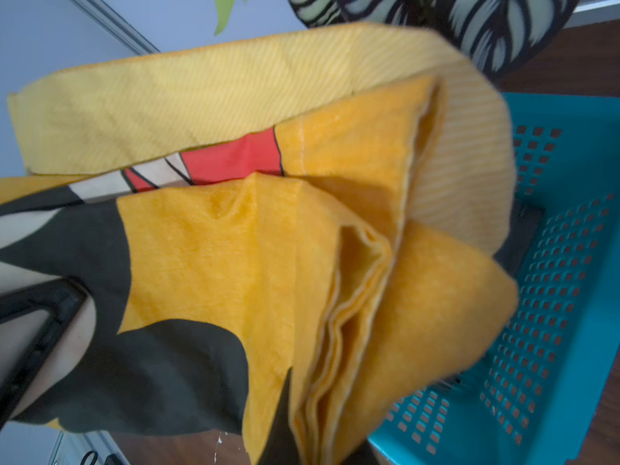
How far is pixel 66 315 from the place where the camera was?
13.6cm

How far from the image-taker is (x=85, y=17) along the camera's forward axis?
0.495m

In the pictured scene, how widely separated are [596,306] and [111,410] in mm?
288

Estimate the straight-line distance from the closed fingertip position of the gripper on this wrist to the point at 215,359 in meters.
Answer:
0.096

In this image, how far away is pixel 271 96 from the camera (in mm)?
105

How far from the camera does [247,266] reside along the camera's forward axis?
145 mm

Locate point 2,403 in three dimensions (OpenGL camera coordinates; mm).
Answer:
(-147, -76, -116)

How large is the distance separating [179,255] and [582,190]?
0.290 m

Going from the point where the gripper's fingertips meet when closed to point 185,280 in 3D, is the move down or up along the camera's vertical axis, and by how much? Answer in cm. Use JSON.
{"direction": "up", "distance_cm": 2.4}

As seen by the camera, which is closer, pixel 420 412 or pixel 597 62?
pixel 420 412

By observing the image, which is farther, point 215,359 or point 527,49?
point 215,359

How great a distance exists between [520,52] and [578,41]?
0.296 metres

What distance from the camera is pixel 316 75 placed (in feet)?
0.305

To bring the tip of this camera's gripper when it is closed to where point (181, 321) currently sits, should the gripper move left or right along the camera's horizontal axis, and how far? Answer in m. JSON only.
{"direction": "left", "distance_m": 0.077}

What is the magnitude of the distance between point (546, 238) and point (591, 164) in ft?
0.222

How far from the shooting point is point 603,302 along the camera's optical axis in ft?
0.515

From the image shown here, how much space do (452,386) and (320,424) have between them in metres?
0.249

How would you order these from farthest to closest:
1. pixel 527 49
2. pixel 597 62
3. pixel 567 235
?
pixel 597 62 → pixel 567 235 → pixel 527 49

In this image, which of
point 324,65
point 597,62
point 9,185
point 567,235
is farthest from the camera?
point 597,62

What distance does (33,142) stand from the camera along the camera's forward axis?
13.1 cm

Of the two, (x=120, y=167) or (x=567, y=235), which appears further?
(x=567, y=235)

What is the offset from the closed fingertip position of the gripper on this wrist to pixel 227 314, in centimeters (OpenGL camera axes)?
(-4.7, 0.3, -6.4)

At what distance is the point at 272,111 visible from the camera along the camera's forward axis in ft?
0.358

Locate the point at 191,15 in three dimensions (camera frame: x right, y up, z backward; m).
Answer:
(-0.220, 0.372, -0.467)

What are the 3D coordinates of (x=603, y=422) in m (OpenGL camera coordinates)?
(0.226, -0.138, -0.214)

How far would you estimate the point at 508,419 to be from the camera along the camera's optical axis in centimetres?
18.6

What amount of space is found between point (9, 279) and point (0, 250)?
0.015 meters
